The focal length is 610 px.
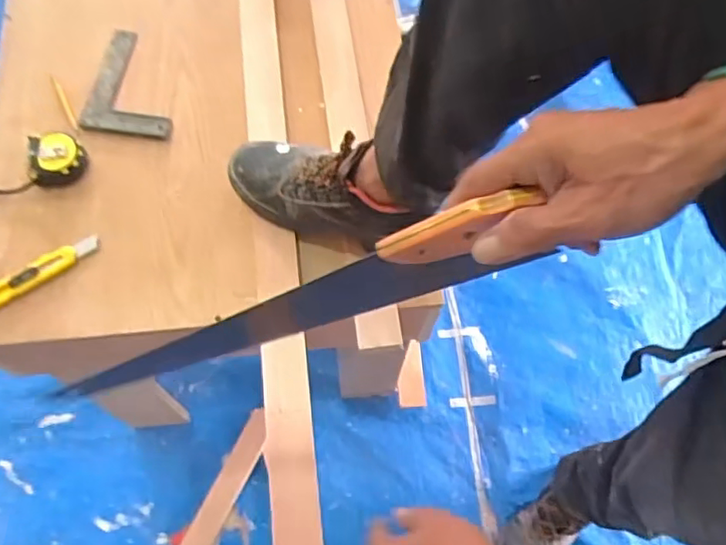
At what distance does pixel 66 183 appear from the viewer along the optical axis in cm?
80.4

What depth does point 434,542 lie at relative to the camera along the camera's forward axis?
1.674 feet

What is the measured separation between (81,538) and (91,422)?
0.756 ft

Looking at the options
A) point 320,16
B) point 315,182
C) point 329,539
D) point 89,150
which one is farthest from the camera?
point 329,539

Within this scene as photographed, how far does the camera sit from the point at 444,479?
4.269ft

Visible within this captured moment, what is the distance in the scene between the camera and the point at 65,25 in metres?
0.944

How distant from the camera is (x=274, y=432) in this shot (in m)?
0.687

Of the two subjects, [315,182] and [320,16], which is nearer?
[315,182]

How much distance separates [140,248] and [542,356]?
37.25 inches

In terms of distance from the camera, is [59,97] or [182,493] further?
[182,493]

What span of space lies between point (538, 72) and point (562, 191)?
172 mm

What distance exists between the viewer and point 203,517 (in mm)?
1239

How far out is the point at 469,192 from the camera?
37.2cm

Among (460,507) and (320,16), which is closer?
(320,16)

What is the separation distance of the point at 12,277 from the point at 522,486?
1.036 metres

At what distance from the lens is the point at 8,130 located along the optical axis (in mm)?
825

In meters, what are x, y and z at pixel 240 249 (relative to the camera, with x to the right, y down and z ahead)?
(-0.156, -0.029, 0.778)

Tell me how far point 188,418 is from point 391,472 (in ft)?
1.479

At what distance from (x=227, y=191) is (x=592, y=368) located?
953 millimetres

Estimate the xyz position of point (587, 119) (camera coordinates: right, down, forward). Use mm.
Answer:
(126, -86, 342)

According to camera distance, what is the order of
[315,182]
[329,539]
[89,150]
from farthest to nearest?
[329,539] → [89,150] → [315,182]

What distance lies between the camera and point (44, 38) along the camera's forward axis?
3.035 feet

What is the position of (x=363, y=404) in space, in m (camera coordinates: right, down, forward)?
(0.000, 0.293, 1.350)
